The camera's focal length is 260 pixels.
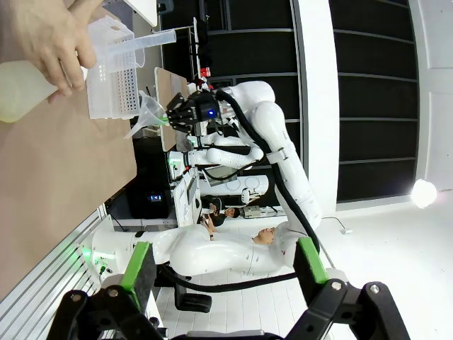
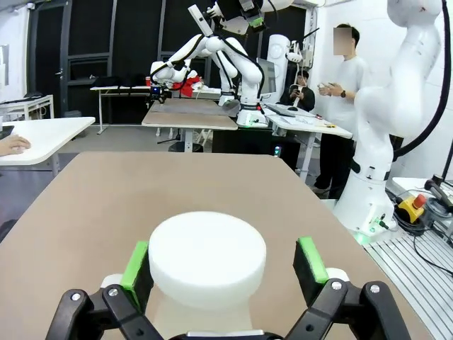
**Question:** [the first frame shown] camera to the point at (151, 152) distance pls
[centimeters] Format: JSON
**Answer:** {"answer_cm": 229}

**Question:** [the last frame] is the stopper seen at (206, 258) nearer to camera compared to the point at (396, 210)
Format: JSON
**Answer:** {"answer": true}

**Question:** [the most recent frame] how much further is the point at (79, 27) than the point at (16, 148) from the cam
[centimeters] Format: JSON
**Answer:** {"answer_cm": 276}

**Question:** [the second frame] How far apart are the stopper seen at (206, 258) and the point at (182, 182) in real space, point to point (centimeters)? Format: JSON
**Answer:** {"answer_cm": 46}

